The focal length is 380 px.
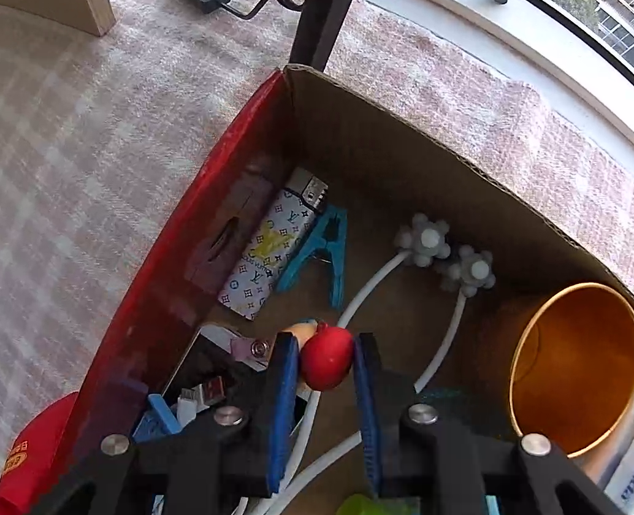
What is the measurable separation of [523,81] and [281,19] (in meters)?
0.158

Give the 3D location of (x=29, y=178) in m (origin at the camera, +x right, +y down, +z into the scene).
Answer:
(-0.193, -0.050, 0.195)

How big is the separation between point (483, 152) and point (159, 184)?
183 millimetres

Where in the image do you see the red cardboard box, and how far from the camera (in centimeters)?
[177,278], 12.6 centimeters

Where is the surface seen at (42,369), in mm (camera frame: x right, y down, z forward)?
(-177, 74, 189)

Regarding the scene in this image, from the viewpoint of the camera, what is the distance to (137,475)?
2.50 inches

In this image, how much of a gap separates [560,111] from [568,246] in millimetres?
151

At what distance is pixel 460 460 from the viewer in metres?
0.063

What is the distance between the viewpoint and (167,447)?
72 millimetres

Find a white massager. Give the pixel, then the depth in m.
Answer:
(422,241), 0.150 m

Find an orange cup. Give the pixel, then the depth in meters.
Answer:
[576, 370], 0.145 meters

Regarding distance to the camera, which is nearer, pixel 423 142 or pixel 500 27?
pixel 423 142

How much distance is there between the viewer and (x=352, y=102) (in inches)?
4.49

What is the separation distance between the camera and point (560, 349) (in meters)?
0.159

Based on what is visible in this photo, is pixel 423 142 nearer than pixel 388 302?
Yes

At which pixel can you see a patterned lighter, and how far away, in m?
(272,254), 0.182 m

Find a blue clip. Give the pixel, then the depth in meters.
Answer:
[321,254], 0.186 meters

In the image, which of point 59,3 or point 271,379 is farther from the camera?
point 59,3

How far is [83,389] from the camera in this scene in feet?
0.340

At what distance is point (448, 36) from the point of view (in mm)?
205

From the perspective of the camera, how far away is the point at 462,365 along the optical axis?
7.21 inches
